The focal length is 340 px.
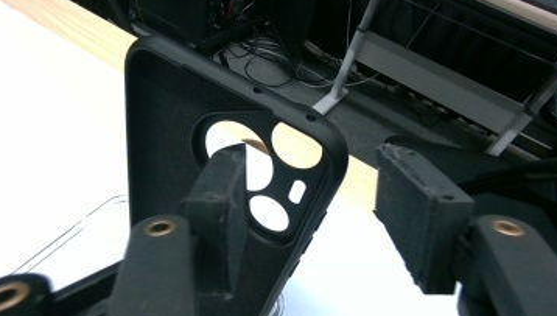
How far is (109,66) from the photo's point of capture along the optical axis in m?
0.37

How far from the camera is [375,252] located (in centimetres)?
28.1

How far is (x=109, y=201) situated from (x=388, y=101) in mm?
1783

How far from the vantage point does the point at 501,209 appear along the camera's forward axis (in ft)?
2.30

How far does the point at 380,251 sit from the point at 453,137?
1.70 meters

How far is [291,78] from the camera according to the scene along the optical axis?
1.76 metres

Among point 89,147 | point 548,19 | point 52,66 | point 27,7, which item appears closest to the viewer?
point 89,147

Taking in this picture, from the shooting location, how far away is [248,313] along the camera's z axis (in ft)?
0.52

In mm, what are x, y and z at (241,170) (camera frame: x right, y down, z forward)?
(-9, 3, 88)

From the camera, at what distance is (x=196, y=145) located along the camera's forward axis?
4.18 inches

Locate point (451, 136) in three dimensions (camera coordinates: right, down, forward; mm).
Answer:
(915, -115, 1752)

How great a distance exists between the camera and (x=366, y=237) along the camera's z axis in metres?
0.29

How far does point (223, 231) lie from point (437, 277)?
5.0cm

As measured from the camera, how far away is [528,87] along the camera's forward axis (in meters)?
1.48

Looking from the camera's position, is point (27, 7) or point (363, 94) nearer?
point (27, 7)

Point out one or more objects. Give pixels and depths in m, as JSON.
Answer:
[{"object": "case", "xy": [167, 142], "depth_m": 0.122}]

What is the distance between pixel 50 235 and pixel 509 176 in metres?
0.50

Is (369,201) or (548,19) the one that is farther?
(548,19)
